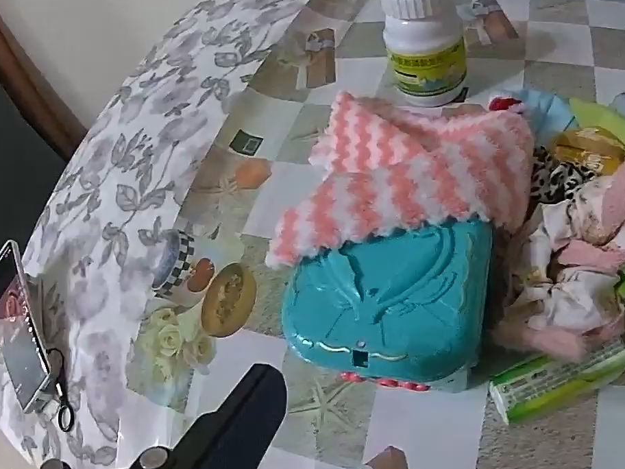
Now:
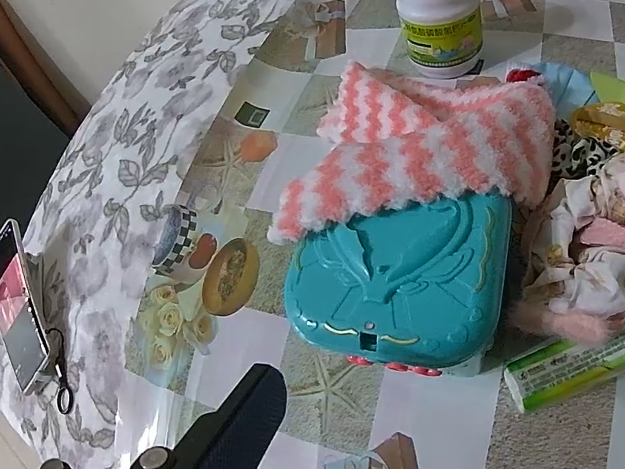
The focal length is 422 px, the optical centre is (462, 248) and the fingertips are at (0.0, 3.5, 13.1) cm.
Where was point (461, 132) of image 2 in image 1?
[443, 163]
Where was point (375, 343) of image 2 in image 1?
[366, 360]
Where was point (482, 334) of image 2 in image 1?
[465, 351]
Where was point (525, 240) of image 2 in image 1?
[506, 262]
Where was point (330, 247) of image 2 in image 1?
[324, 272]
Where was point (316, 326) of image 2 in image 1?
[312, 345]
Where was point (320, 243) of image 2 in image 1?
[314, 268]
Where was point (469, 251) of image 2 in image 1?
[452, 274]
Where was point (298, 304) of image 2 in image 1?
[295, 325]
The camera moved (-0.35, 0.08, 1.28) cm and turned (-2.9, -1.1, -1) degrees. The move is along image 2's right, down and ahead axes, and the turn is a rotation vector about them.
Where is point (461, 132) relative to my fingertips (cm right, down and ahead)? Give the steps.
In image 1: (443, 163)
Lens distortion: small
Without the rotation = (443, 163) rotated by (2.9, 1.1, 1) degrees = (453, 140)
Shift in x = 453 - 461 = -8 px, too small to triangulate
Estimated depth ≈ 16.9 cm
Right of the camera ≈ 0.0 cm
Down from the camera ≈ -4.8 cm
From the fingertips = (right, down, depth) - fingertips = (0.0, -4.8, 16.9) - (0.0, 3.5, 13.1) = (0.0, -8.3, 3.8) cm
Between the fingers? no
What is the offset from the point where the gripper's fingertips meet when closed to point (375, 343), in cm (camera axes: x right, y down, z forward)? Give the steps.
In image 1: (366, 360)
Lens distortion: small
Without the rotation = (366, 360) rotated by (2.9, 1.1, 1) degrees = (374, 335)
Shift in y = 335 - 343 = -8 px, too small to triangulate
Estimated depth ≈ 14.3 cm
Right of the camera ≈ -3.0 cm
Down from the camera ≈ 3.4 cm
From the fingertips = (right, down, depth) - fingertips = (-3.0, 3.4, 14.3) - (0.0, 3.5, 13.1) = (-3.0, -0.1, 1.2) cm
Between the fingers? maybe
